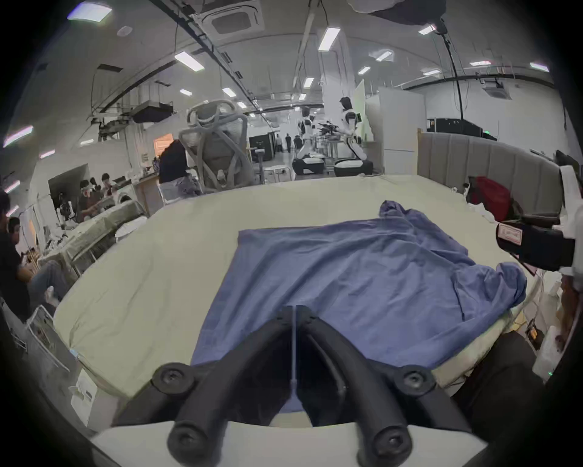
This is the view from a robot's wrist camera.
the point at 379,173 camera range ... 302cm
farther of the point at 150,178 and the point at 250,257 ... The point at 150,178
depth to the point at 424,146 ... 90cm
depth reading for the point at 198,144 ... 100cm
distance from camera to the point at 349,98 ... 230cm
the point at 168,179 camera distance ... 128cm
